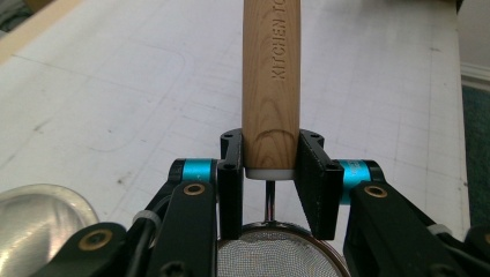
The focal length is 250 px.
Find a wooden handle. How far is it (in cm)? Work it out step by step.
Pixel: (271, 15)
Edges: (243, 88), (298, 88)
Span in pixels = 298 - 243 = 55 px
True span ~ 1.9 cm
Depth = focal length * true span / span in pixels = 250 * 1.9 / 55 = 8.6 cm
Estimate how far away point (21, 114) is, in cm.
25.9
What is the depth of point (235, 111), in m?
0.24
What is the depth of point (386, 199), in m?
0.06
